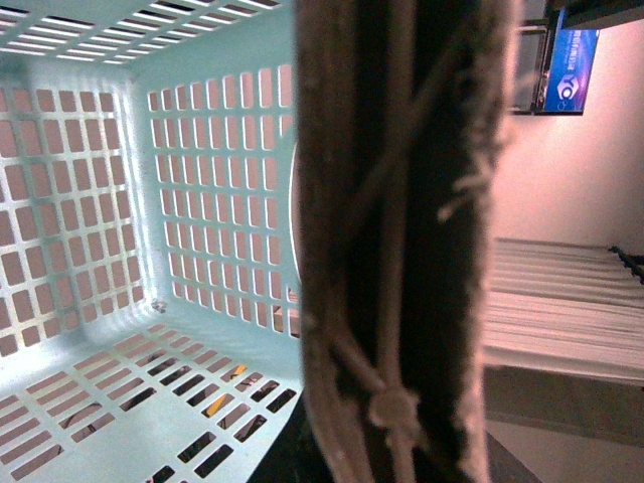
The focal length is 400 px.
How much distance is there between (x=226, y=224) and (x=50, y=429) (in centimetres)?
17.3

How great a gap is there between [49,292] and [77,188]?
0.08 metres

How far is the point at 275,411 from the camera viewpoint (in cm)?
26.1

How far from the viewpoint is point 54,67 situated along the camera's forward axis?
0.857ft

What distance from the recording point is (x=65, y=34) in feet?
0.73

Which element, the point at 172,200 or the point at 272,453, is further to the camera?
the point at 172,200

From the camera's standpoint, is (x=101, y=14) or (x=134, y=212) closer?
(x=101, y=14)

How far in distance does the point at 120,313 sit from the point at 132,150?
137 millimetres

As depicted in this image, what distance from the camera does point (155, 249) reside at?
0.35m

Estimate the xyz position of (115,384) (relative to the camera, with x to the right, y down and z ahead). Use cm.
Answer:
(-14.4, 9.6, 27.9)

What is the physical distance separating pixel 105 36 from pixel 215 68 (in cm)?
6.5

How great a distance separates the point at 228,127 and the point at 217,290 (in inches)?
5.31

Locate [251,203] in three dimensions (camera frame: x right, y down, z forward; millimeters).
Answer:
(-51, -32, 295)

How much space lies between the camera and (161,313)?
35.9 cm

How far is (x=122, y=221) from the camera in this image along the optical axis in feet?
1.08

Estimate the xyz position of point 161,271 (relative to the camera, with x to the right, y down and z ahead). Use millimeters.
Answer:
(-142, 21, 357)

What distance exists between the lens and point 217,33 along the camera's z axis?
0.25m

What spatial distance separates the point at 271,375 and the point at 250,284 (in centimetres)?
7.3

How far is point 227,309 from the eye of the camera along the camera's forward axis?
33.9 cm

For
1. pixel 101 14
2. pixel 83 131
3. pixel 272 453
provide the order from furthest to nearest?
pixel 83 131 > pixel 101 14 > pixel 272 453

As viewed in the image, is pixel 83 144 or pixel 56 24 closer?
pixel 56 24

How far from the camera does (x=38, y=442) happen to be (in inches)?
9.36

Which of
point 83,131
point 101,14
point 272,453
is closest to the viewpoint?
point 272,453
